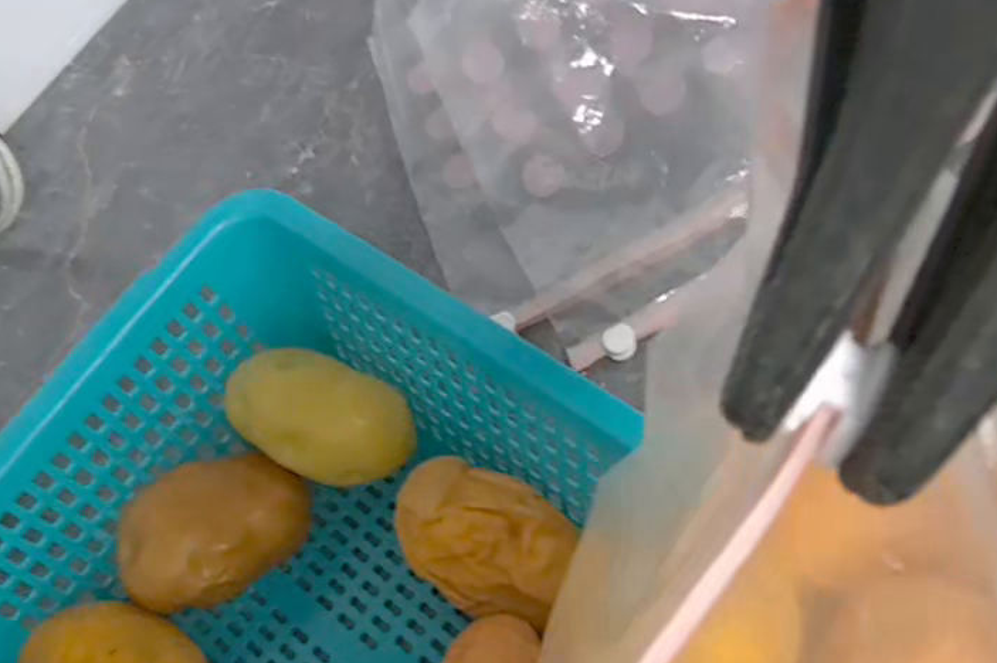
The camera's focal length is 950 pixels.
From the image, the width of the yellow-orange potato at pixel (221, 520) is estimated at 8.4 centimeters.
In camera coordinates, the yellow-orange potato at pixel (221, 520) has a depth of 42.6 centimeters.
